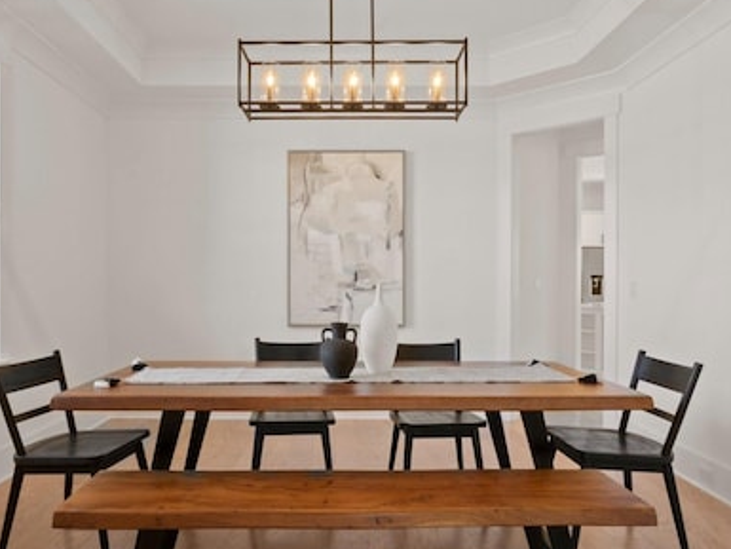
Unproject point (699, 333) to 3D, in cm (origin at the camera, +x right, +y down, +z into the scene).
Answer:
(194, 35, 380)

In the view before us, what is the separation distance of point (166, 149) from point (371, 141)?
1.73 metres

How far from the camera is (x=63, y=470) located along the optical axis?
247cm

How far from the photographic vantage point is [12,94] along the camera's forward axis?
3.75 m

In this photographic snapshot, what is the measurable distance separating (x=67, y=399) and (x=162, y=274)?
3.18m

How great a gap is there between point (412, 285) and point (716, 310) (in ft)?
7.71

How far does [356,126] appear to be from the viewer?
5400 mm

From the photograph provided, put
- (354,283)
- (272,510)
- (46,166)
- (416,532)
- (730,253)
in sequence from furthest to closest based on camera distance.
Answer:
(354,283), (46,166), (730,253), (416,532), (272,510)

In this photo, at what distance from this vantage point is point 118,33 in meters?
4.39

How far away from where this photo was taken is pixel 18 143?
3.83 m

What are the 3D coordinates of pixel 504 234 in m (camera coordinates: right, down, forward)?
(1.15, -0.33, 5.40)

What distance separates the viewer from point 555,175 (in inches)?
222

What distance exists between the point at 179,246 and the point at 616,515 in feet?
13.8

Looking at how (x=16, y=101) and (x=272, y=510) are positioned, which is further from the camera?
(x=16, y=101)

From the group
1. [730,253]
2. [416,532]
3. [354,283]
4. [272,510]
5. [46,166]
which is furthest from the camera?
[354,283]

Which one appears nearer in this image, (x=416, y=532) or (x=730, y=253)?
(x=416, y=532)

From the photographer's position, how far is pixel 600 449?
8.84ft

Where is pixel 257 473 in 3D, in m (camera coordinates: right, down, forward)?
(-0.39, 0.72, 2.27)

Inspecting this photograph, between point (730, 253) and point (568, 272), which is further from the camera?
point (568, 272)

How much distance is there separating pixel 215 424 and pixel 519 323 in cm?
264

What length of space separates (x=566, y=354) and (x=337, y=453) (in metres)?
2.57

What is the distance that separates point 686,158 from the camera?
395cm

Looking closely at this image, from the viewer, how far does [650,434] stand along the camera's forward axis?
4371 mm
